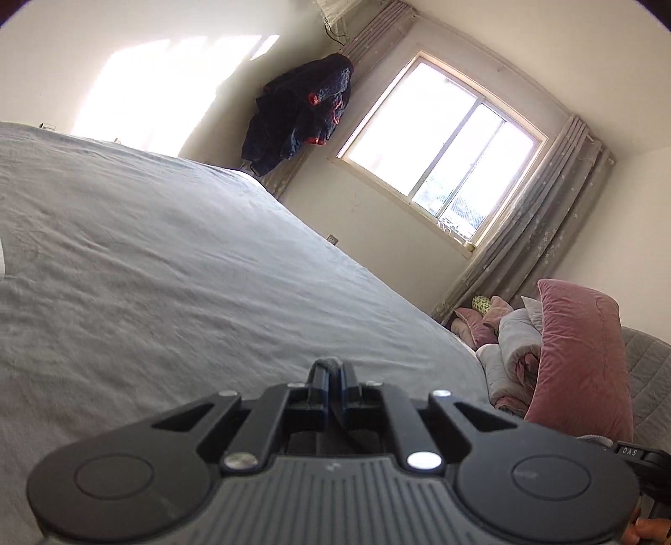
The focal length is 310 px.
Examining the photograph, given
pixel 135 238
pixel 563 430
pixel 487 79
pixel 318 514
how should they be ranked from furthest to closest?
pixel 487 79 → pixel 563 430 → pixel 135 238 → pixel 318 514

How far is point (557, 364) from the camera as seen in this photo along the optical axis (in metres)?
0.739

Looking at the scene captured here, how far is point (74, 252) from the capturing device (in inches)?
11.76

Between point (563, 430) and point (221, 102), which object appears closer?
point (563, 430)

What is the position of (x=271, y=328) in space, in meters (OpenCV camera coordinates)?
(-0.095, 0.051, 0.482)

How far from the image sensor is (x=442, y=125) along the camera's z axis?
2250mm

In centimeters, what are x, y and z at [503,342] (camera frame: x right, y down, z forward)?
(65.9, 18.0, 108.5)

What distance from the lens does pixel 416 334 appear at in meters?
1.031

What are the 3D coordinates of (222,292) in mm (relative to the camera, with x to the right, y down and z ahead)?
(-175, -5, 477)

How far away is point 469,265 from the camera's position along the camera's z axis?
85.59 inches

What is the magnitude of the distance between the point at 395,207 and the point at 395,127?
0.720m

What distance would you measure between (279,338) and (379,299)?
691 millimetres

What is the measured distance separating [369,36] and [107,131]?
7.089 feet

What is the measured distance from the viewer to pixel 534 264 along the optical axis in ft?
6.865

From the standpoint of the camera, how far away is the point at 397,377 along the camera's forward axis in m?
0.625

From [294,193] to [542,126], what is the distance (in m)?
2.247

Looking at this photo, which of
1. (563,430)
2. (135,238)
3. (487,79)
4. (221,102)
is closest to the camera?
(135,238)

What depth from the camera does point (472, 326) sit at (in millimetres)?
1824

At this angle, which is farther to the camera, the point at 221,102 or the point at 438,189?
the point at 438,189

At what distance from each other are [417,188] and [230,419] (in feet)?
8.455

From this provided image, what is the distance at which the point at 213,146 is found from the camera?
191.8 cm

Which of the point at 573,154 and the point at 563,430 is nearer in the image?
the point at 563,430

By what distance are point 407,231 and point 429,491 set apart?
2448mm
